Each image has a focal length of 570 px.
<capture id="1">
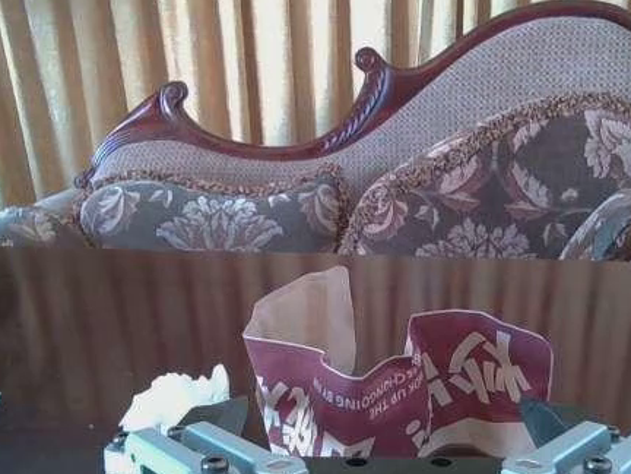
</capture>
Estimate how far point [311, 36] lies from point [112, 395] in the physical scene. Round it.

Roughly 2.0 metres.

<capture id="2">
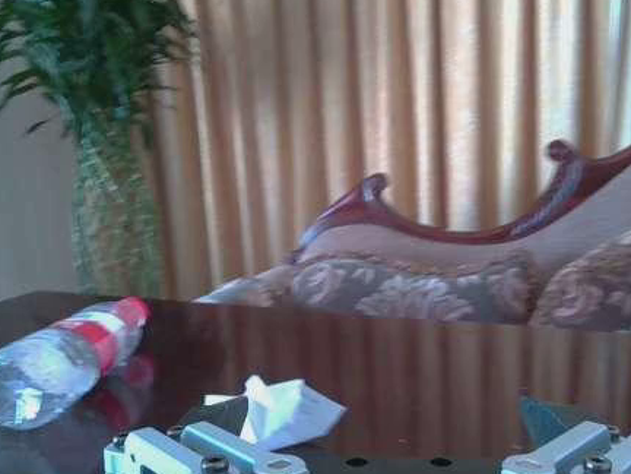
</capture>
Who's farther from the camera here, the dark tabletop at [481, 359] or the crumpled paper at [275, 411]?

The dark tabletop.

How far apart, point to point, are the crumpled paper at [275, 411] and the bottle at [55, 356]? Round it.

Roughly 0.2 metres.

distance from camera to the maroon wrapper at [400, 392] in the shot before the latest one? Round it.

Roughly 0.2 metres.

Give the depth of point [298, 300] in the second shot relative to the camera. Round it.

Roughly 1.7 metres.

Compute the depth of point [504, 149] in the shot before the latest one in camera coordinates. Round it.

Roughly 1.3 metres.

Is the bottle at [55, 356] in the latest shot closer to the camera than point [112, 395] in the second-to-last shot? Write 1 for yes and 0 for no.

0

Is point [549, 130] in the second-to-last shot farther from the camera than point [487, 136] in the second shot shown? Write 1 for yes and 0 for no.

0

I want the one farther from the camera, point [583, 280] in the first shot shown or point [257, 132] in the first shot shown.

Point [257, 132] in the first shot shown.

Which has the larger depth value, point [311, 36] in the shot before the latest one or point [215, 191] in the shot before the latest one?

Point [311, 36] in the shot before the latest one.

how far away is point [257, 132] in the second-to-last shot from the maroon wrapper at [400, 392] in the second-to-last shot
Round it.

Roughly 2.1 metres.

